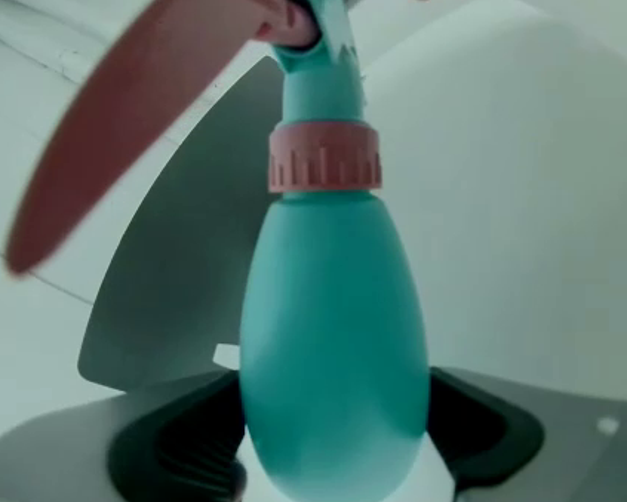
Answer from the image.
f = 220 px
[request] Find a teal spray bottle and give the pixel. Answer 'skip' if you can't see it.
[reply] [332, 342]
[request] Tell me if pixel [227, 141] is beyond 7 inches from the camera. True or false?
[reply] true
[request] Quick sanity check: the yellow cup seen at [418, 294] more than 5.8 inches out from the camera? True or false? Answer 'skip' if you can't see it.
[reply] skip
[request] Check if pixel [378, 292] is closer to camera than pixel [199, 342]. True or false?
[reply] true
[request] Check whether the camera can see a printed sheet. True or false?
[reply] false
